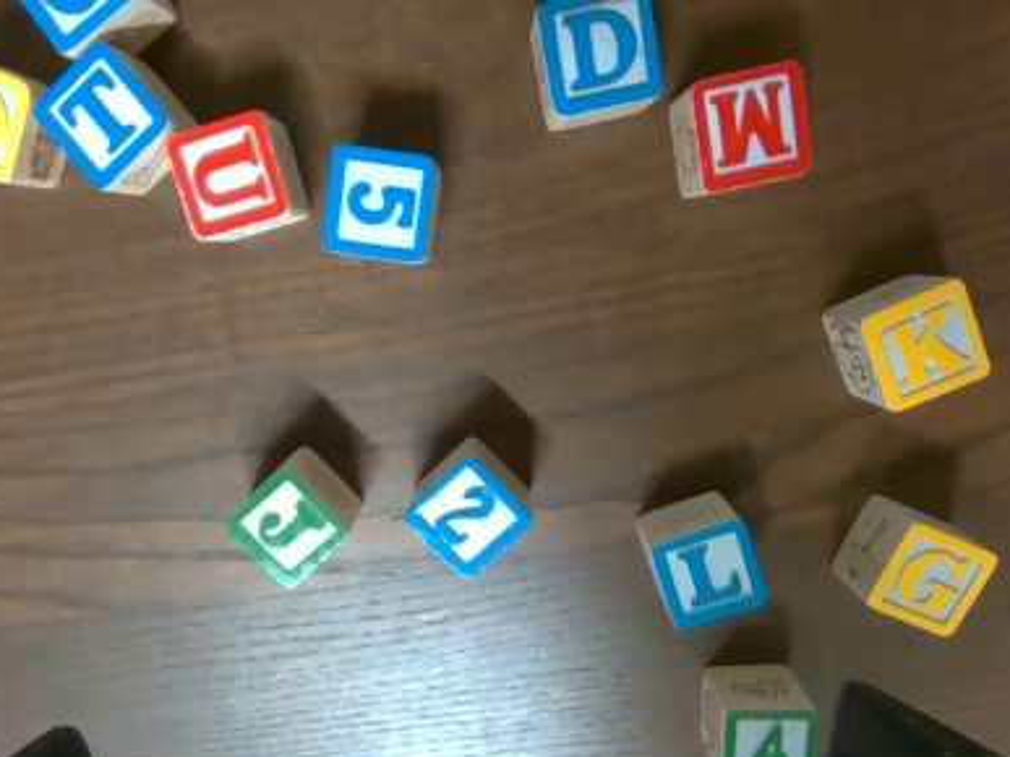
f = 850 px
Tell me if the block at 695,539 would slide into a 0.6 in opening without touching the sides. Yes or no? No.
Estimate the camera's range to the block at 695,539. About 10.3 in.
